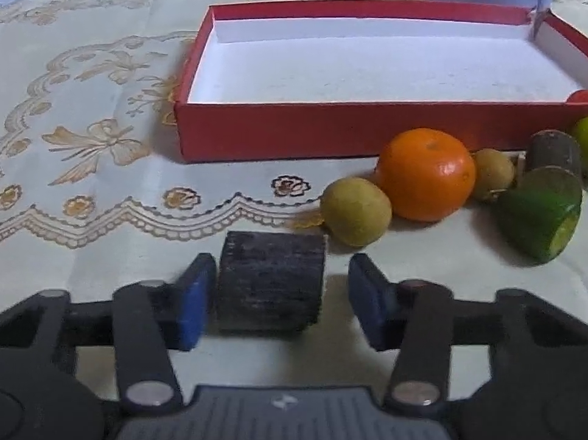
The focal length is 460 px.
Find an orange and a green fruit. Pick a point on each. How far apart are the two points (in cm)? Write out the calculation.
Orange: at (427, 171), depth ≈ 17.7 cm
Green fruit: at (356, 209), depth ≈ 17.0 cm
Gap across the image ≈ 3.3 cm
Depth gap = 17.7 − 17.0 = 0.7 cm
Distance = √(gap across the image² + depth gap²) = √(3.3² + 0.7²) = 3.4 cm
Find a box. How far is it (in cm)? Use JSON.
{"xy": [285, 78], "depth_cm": 31.2}
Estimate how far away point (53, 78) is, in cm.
33.0
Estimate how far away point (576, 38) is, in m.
0.325
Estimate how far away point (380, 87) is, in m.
0.297
